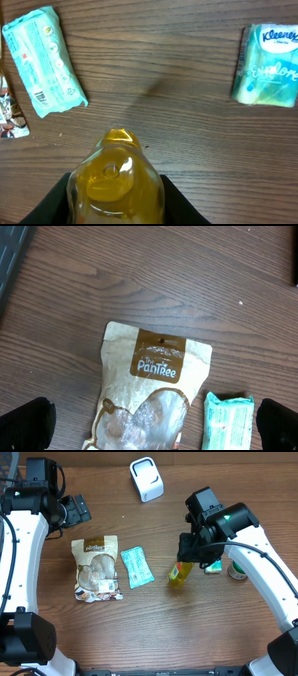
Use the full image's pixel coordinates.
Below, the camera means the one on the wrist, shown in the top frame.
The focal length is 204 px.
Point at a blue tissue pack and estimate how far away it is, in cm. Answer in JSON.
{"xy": [273, 64], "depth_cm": 18.8}
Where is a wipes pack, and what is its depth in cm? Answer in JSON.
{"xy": [43, 61], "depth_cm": 24.8}
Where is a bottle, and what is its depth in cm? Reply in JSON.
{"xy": [114, 180], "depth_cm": 7.4}
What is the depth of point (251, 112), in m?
0.230
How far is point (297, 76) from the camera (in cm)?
18.2
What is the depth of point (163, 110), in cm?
25.6
